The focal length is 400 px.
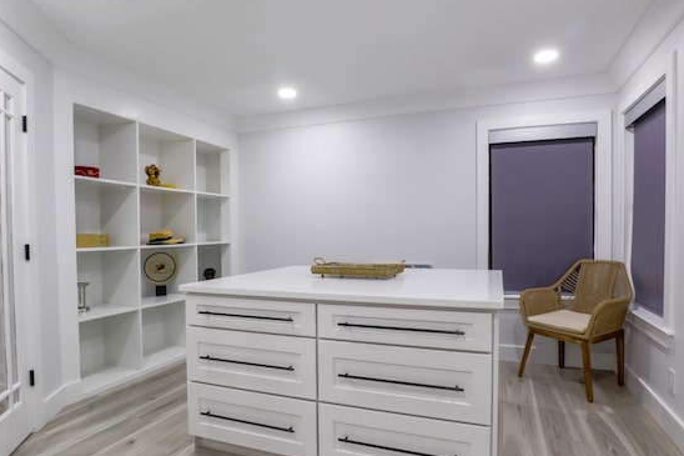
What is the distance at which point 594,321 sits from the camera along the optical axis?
2.51 m

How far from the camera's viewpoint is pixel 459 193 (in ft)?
11.6

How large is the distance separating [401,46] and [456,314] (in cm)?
194

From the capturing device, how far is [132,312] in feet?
10.2

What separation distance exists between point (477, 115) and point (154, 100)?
2690mm

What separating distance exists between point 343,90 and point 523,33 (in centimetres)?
149

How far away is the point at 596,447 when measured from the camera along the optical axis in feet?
6.51

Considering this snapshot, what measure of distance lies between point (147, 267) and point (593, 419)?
3.38 m

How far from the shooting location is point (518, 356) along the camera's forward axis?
3354mm

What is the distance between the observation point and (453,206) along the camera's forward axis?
139 inches

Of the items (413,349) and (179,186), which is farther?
(179,186)

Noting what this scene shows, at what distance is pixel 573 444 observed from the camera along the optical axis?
203 centimetres

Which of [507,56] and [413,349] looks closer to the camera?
[413,349]

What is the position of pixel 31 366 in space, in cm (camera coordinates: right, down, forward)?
(-172, 77, 222)

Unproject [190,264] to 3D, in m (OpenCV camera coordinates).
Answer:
(-1.41, 0.34, 3.76)

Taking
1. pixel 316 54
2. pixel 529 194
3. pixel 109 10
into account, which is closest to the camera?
pixel 109 10

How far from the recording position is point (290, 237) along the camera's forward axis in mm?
4156

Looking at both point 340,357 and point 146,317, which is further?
point 146,317

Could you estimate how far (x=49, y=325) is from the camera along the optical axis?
8.00 feet

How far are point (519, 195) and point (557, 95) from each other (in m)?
0.83

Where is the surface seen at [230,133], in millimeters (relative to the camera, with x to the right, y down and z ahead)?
(-1173, -993, 4271)

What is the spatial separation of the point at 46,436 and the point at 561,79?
421 centimetres

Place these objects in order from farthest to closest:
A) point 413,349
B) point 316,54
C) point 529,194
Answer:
point 529,194 → point 316,54 → point 413,349
